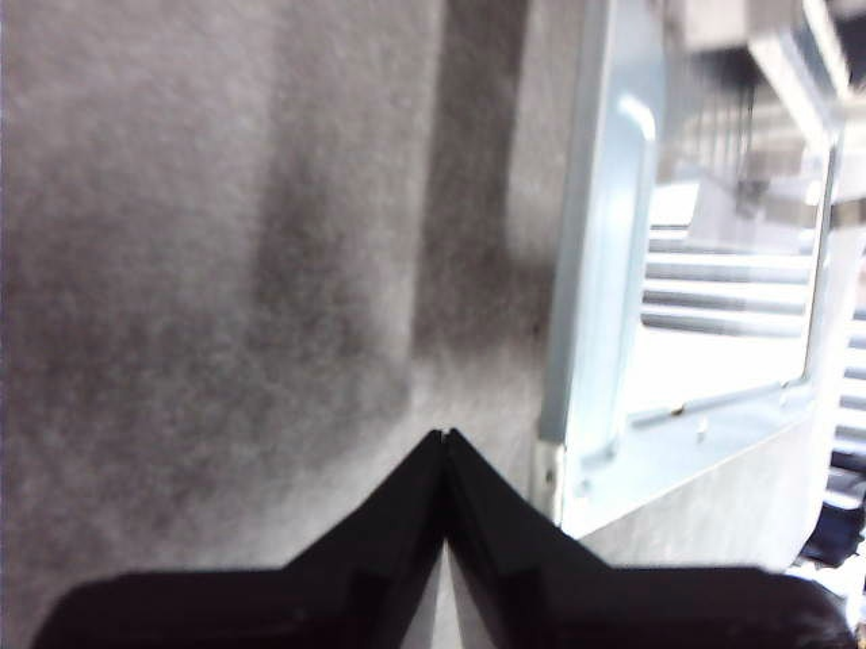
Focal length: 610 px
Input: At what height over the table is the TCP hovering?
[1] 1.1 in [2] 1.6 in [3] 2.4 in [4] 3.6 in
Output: 1
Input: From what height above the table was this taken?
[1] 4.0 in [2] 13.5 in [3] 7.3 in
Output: 1
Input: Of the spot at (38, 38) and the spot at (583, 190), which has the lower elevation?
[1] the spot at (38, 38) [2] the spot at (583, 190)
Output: 1
